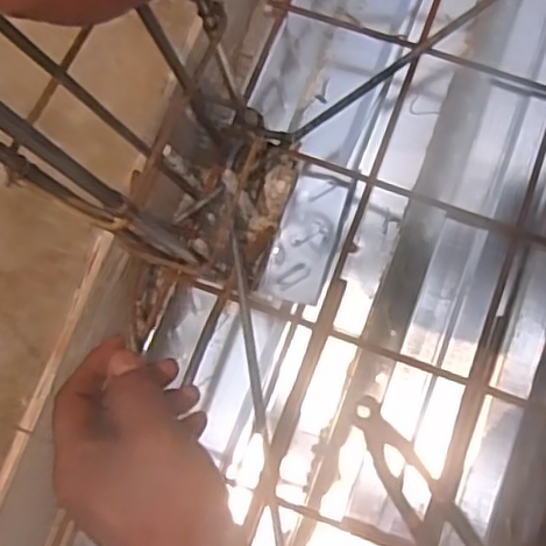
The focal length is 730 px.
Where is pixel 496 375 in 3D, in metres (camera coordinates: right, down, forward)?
(0.207, 0.094, 0.668)

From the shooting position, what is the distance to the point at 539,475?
67.6 centimetres

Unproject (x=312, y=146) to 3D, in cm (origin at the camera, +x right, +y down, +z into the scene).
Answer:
(4.6, -14.7, 83.4)

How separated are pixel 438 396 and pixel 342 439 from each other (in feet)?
0.37

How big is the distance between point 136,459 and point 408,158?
49.8cm

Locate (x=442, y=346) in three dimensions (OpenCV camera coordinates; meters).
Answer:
(0.162, 0.069, 0.690)

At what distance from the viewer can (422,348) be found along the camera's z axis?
690mm

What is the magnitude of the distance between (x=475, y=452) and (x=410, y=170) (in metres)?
0.29

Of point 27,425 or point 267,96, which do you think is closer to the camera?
point 27,425

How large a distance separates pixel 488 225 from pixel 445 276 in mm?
65

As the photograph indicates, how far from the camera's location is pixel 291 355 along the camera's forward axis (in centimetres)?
73.6

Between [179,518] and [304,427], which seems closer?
[179,518]

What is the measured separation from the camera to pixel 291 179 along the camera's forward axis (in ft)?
2.49

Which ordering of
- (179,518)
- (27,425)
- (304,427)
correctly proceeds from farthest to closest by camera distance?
(304,427) → (27,425) → (179,518)

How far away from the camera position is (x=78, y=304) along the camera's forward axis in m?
0.66

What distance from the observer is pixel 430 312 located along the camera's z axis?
0.69 meters

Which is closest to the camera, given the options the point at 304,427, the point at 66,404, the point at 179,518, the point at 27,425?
the point at 179,518

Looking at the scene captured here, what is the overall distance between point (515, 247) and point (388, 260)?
130mm

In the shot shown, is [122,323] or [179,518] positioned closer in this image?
[179,518]

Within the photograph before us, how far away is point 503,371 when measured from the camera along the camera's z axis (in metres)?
0.67

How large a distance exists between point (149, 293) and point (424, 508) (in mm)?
338

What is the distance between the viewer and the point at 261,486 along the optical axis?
0.66 metres

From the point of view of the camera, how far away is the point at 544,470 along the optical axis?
2.220 ft
